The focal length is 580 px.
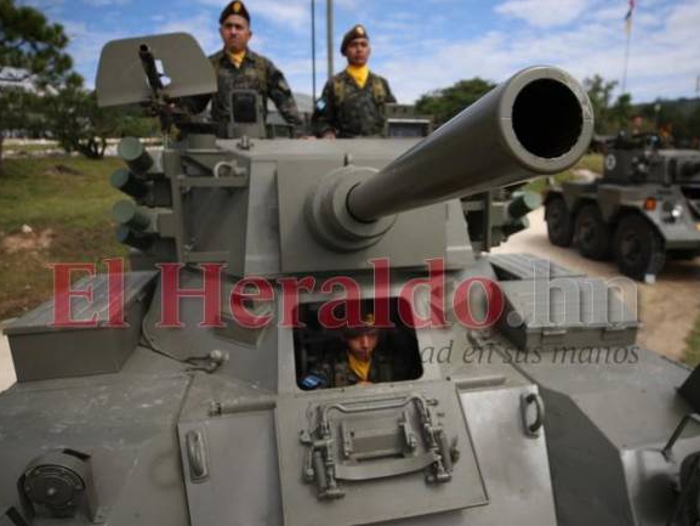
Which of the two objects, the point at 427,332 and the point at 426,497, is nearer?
the point at 426,497

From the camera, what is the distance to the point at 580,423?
2845mm

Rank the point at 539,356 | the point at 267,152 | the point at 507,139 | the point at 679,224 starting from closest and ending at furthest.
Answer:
the point at 507,139
the point at 539,356
the point at 267,152
the point at 679,224

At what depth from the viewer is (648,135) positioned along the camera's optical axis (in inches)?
540

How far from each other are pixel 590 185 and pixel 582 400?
41.8ft

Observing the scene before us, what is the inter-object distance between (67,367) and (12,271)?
10.3 m

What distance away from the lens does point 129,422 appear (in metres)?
2.92

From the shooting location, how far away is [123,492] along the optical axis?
259 centimetres

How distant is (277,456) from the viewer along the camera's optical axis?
109 inches

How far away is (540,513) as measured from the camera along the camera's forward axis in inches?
110

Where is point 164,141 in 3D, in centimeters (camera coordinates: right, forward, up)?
(-161, 512, 105)

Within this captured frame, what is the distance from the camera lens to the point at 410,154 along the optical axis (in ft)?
7.07

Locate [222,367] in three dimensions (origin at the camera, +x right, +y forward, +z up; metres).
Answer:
(-0.78, 3.58, -0.64)

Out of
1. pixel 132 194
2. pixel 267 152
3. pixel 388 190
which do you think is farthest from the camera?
pixel 132 194

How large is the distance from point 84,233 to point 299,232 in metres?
12.5

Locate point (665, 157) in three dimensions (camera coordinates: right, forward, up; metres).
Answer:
(6.99, 12.44, 2.34)

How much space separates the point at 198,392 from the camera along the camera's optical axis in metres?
3.24

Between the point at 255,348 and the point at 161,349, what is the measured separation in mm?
765

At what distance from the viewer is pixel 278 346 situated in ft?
11.1

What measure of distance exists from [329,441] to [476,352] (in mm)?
1257

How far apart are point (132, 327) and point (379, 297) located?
5.43 ft
